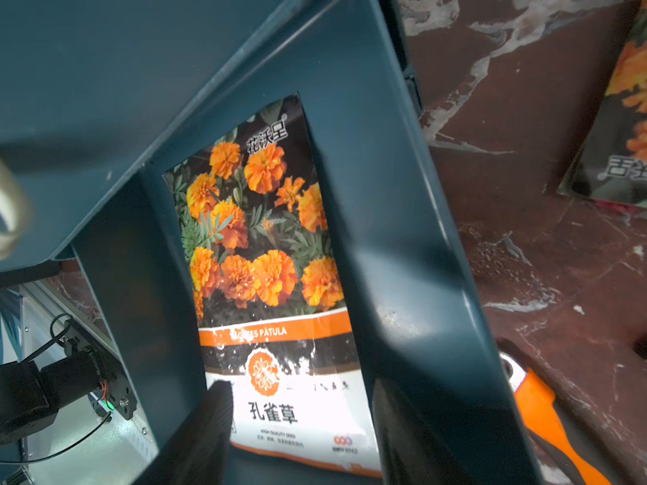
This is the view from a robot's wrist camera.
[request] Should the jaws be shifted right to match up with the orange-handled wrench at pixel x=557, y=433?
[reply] Yes.
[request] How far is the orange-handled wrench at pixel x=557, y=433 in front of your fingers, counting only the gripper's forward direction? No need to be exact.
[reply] 4 cm or so.
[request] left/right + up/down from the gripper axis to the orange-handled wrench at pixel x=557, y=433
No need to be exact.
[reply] The gripper should go 15 cm right and 8 cm down.
